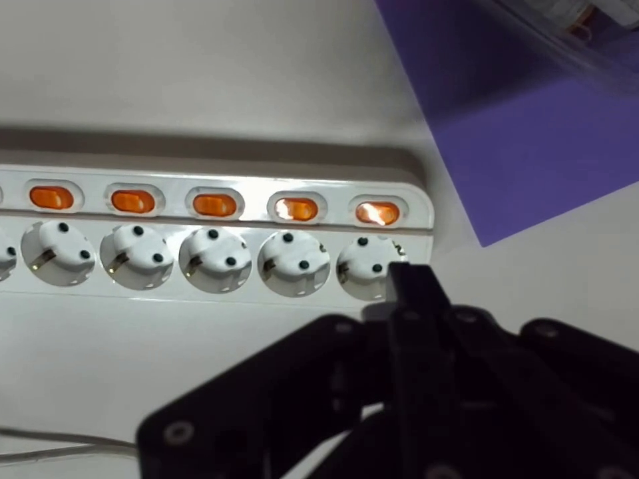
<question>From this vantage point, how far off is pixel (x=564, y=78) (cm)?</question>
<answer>Pixel (x=564, y=78) sits about 25.6 centimetres away.</answer>
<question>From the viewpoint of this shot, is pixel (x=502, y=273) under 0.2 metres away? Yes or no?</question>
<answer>no</answer>
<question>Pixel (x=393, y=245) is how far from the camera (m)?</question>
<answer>Roughly 0.266 metres.</answer>
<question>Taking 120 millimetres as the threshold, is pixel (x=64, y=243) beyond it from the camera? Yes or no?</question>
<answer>yes</answer>
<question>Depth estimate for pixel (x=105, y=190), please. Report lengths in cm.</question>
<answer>25.0 centimetres, roughly.</answer>
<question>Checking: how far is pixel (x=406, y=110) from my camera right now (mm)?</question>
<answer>It's roughly 264 millimetres from the lens.</answer>
